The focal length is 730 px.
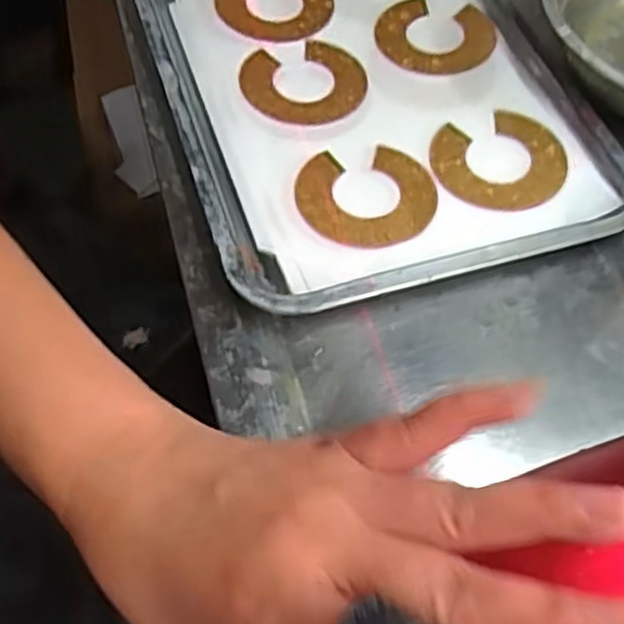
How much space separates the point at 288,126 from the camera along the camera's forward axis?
0.483 metres

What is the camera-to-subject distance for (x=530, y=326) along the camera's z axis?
40.3 centimetres

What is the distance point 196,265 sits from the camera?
16.42 inches

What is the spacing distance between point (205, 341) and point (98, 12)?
46.25 inches

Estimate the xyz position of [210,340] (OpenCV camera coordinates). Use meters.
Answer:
(-0.053, 0.016, 0.390)

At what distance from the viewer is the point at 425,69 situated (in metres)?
0.517

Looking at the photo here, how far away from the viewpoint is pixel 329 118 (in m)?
0.489

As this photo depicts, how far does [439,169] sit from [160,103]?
7.04 inches

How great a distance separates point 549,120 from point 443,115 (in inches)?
2.73

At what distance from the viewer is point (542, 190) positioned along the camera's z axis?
17.72 inches

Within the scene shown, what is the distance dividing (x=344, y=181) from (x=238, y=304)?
4.32 inches

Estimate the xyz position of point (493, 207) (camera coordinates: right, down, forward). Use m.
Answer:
(0.111, -0.063, 0.446)

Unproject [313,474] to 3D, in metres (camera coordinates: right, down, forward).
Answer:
(0.001, 0.050, 0.219)

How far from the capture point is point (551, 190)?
0.451 m

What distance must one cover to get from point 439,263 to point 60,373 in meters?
0.220

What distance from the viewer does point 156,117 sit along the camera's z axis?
48.4cm

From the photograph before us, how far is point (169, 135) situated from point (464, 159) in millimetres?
186

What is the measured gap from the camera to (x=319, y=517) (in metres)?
0.204
